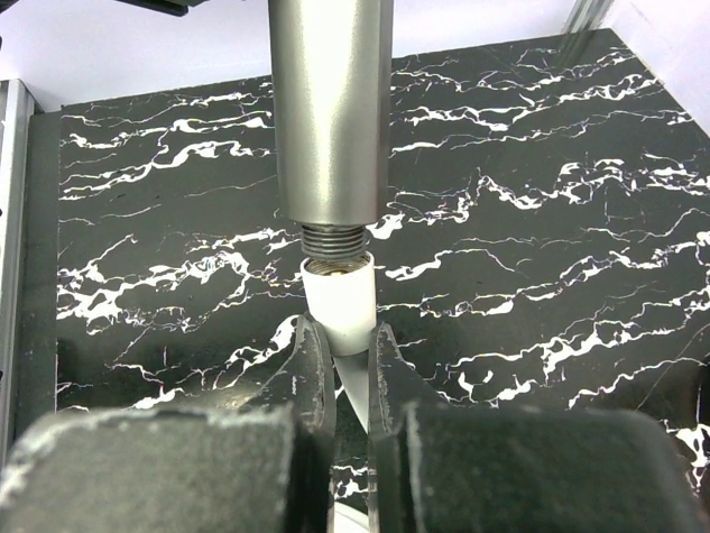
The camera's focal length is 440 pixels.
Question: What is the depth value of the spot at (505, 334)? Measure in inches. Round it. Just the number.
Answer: 15

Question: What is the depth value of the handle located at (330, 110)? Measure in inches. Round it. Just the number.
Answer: 4

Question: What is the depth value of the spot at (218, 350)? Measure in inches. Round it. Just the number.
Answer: 14

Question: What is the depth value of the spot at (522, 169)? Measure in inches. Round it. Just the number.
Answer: 18

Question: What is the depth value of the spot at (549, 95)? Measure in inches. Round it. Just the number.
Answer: 21

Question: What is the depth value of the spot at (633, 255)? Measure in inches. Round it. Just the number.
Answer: 16

